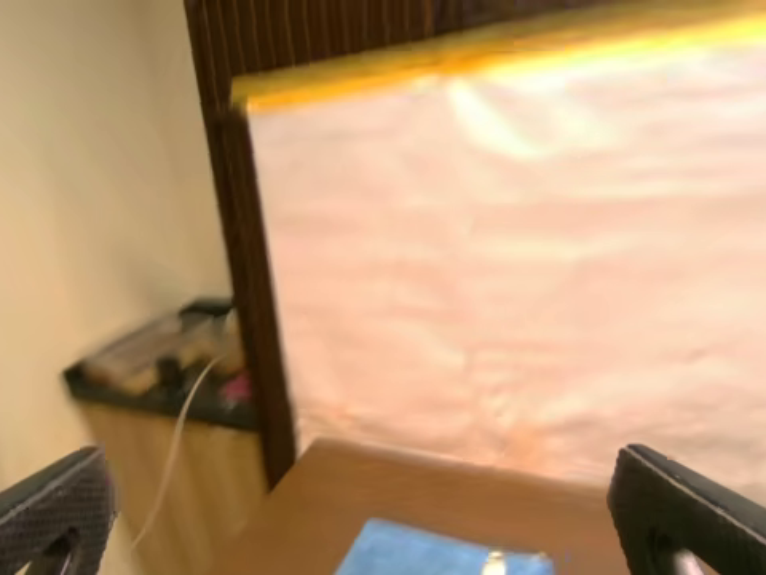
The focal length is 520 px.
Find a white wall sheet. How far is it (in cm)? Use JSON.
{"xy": [572, 233], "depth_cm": 75.0}
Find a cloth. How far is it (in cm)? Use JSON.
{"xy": [394, 550], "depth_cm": 79.0}
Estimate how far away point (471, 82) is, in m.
0.74
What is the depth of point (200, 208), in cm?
202.7
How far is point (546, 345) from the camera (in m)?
0.82
